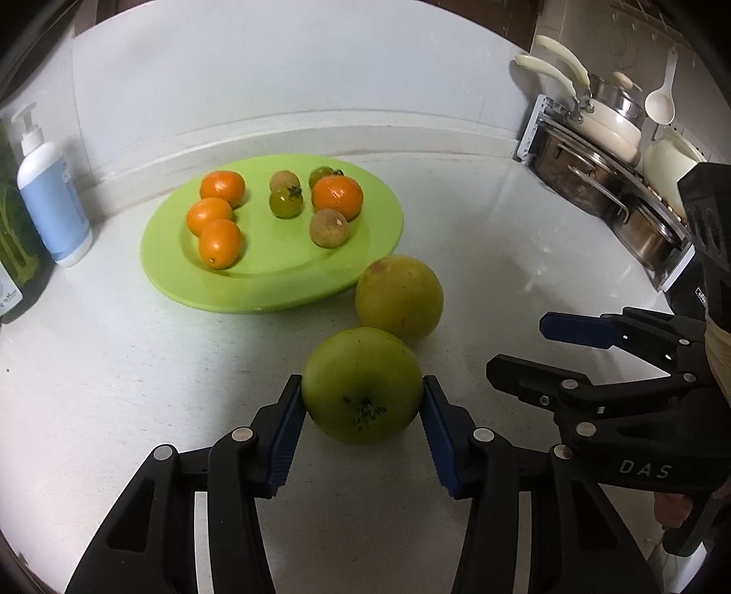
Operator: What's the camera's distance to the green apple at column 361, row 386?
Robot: 9.6 cm
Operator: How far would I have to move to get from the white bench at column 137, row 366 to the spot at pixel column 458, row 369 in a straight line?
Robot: 20.1 cm
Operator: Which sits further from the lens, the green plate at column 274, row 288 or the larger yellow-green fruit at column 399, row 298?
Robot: the green plate
